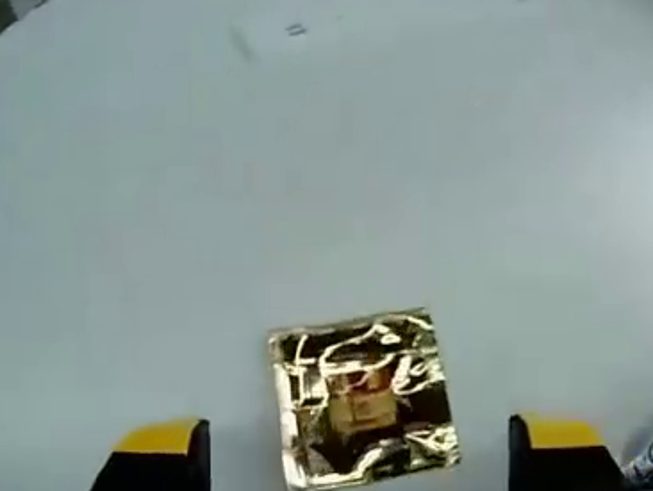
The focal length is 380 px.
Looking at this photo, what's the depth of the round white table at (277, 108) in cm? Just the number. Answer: 20.6
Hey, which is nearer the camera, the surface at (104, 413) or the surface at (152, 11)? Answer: surface at (104, 413)
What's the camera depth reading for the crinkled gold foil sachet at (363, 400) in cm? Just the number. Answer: 12.8
